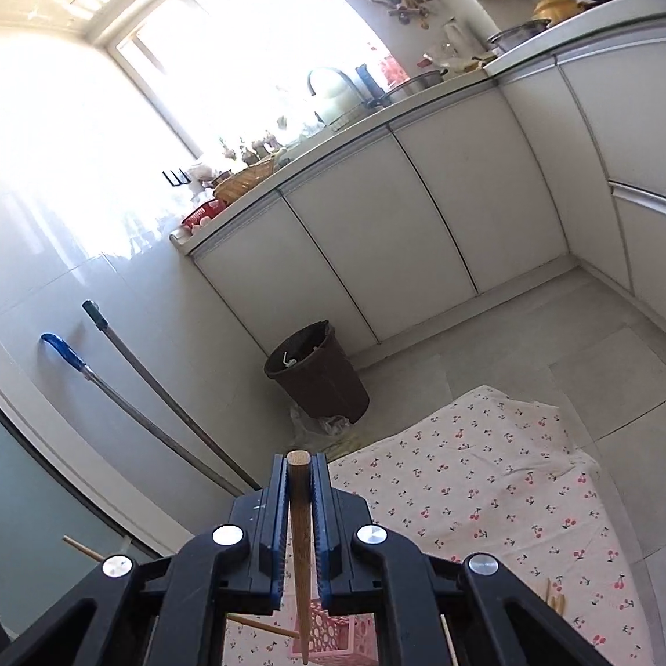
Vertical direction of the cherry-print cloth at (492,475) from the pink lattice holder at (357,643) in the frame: up
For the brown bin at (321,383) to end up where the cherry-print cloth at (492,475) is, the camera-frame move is 196 millimetres to the right, 115 millimetres down and 651 millimetres back.
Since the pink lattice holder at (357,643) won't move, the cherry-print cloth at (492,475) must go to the left in the image to meet it.
